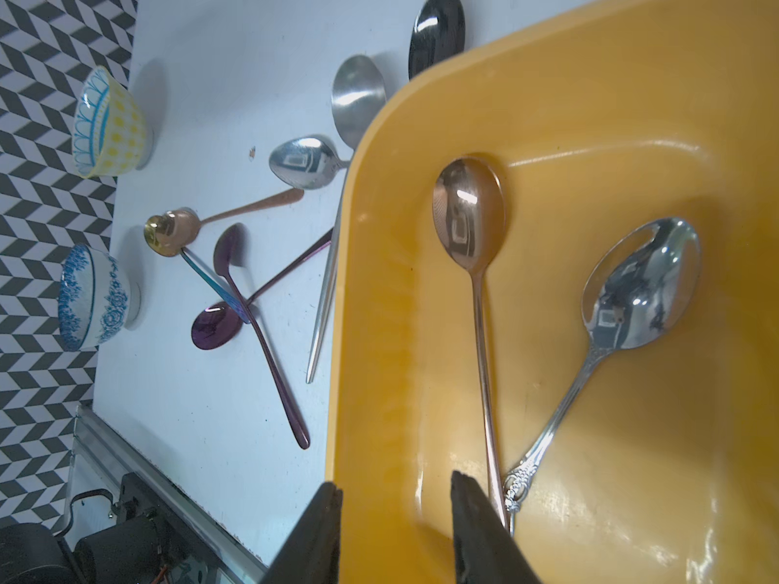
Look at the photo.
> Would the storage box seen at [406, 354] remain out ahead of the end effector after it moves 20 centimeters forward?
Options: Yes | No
No
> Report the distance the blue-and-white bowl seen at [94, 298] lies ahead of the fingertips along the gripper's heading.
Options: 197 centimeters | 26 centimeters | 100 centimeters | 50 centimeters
26 centimeters
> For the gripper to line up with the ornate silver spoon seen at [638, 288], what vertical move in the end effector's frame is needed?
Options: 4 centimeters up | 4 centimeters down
4 centimeters up
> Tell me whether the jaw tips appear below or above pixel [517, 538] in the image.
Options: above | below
above
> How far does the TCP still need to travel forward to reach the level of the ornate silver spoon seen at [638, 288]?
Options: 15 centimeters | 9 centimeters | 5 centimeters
5 centimeters
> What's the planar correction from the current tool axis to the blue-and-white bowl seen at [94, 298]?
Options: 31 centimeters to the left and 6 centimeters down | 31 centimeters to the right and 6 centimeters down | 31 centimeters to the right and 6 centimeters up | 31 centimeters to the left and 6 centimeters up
31 centimeters to the left and 6 centimeters down
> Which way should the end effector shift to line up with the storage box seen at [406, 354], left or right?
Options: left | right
right
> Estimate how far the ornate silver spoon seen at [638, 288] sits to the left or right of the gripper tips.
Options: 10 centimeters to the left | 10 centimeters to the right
10 centimeters to the right
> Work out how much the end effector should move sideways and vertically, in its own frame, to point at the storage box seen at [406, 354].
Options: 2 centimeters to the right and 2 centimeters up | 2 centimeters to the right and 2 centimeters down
2 centimeters to the right and 2 centimeters down
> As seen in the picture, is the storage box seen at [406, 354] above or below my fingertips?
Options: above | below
above
